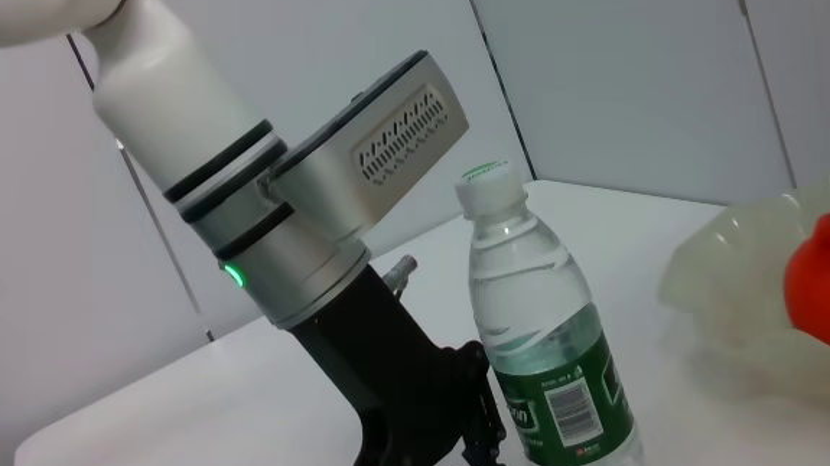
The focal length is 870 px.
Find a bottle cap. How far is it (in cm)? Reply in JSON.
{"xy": [488, 188], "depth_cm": 41.6}
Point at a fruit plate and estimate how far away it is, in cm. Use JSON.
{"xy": [723, 277], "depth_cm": 55.3}
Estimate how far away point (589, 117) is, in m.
0.89
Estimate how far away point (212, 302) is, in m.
0.90
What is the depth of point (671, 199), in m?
0.82
